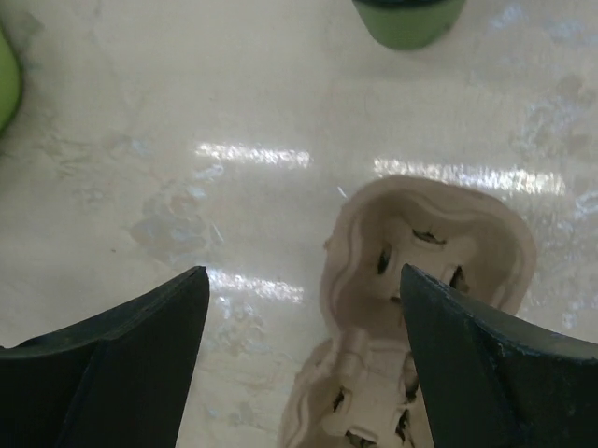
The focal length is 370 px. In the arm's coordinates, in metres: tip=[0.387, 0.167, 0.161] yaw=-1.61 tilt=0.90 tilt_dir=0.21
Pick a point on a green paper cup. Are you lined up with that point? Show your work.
Green paper cup: pixel (402, 23)
Spot straight below the gripper: (335, 260)
Gap right in the image ≈ 0.035 m
Gap up in the image ≈ 0.130 m
Image right, in the arm's axes = (cos(yaw), sin(yaw)) = (cos(-1.61), sin(-1.61)) = (-0.039, -0.999)
Image up, in the arm's axes = (-sin(yaw), cos(yaw)) = (0.999, -0.039)
Move = gap right * image right + gap up * image up = 0.035 * (-0.039, -0.999) + 0.130 * (0.999, -0.039) = (0.129, -0.040) m
New position = tip + move = (0.387, 0.167) + (0.129, -0.040) = (0.516, 0.127) m
Length of the move = sqrt(0.129^2 + (-0.040)^2) = 0.135 m
Lined up (within 0.02 m)? 0.135 >= 0.02, so no
